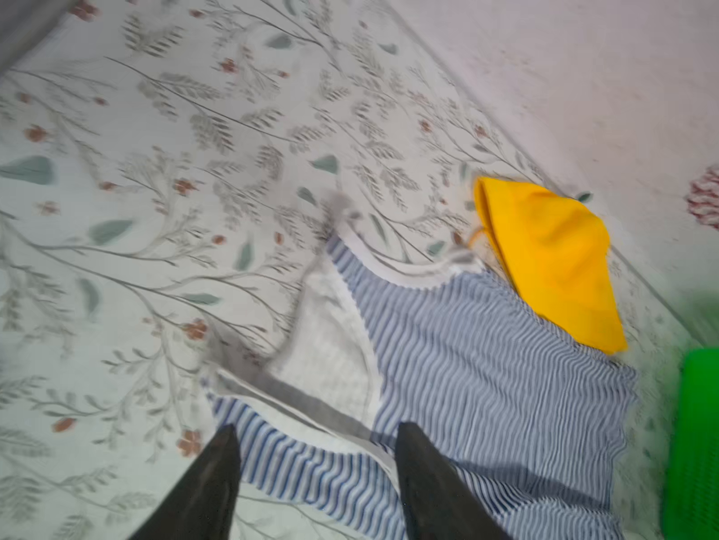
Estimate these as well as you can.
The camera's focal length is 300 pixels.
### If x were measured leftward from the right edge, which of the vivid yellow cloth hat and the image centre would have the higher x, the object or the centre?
the centre

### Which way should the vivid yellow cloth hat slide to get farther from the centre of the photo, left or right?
right

